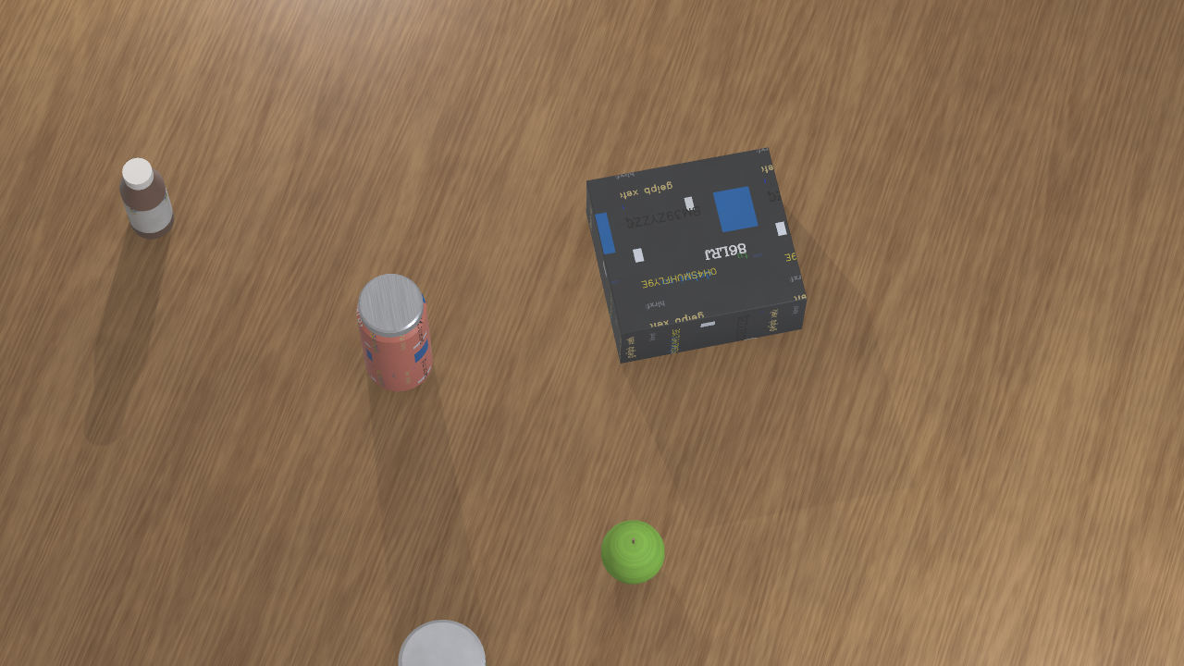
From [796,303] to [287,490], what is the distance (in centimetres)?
54.8

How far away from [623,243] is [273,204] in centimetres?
38.4

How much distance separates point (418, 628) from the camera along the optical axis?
285.4cm

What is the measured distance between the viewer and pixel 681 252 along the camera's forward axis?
9.721ft

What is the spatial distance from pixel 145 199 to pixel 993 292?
87.9 centimetres

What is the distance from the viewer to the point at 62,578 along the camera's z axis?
290.8cm

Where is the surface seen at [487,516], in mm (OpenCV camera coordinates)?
(-105, 184, 2935)

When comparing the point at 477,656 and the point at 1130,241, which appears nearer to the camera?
the point at 477,656

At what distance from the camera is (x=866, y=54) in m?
3.143

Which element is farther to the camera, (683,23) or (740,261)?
(683,23)

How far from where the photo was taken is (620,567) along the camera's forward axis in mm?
2864

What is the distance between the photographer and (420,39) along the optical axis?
3.148 m

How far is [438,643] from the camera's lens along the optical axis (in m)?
2.846

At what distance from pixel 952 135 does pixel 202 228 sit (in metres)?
0.799

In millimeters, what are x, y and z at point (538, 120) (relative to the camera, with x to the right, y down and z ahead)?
(-57, -226, 3110)

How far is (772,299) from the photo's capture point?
9.656 ft
